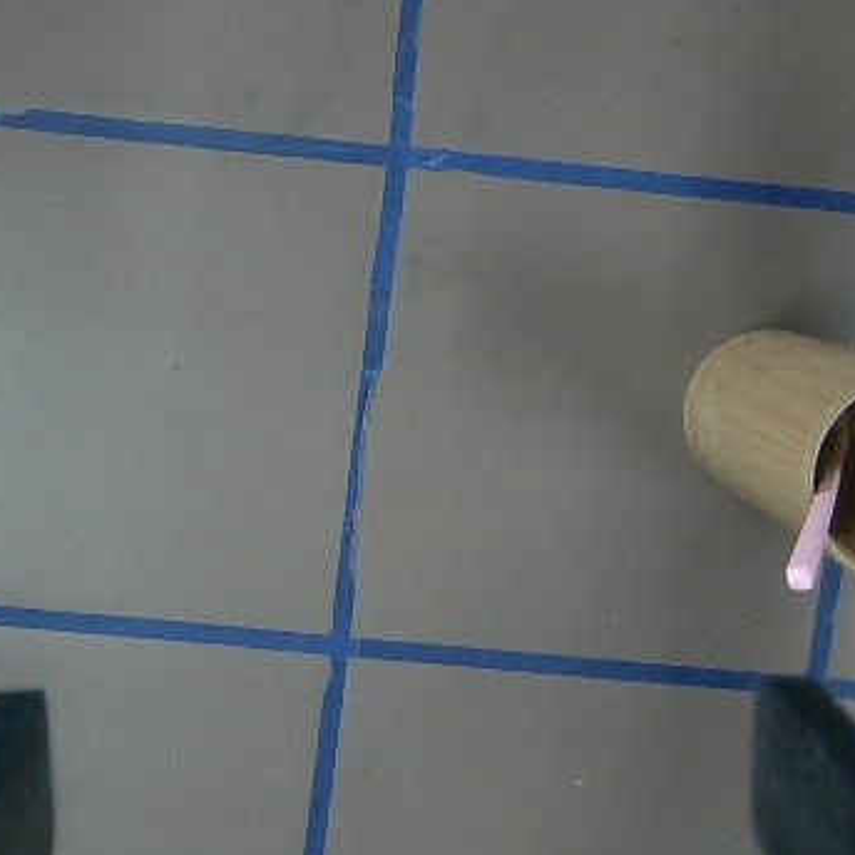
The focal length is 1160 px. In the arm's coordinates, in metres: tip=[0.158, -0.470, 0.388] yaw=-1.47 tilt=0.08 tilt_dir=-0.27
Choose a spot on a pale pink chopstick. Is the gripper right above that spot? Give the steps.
Pale pink chopstick: pixel (804, 565)
Where the gripper would land: (313, 383)
Gap right in the picture: about 0.142 m
Gap up in the picture: about -0.035 m
Picture right, in the arm's axes = (cos(yaw), sin(yaw)) = (cos(-1.47), sin(-1.47)) = (0.101, -0.995)
Picture up, in the arm's axes = (-sin(yaw), cos(yaw)) = (0.995, 0.101)
Move = gap right * picture right + gap up * picture up = 0.142 * (0.101, -0.995) + (-0.035) * (0.995, 0.101) = (-0.020, -0.145) m
New position = tip + move = (0.158, -0.470) + (-0.020, -0.145) = (0.138, -0.615) m
Distance to move = sqrt((-0.020)^2 + (-0.145)^2) = 0.146 m
Lined up (within 0.02 m)? 0.146 >= 0.02, so no
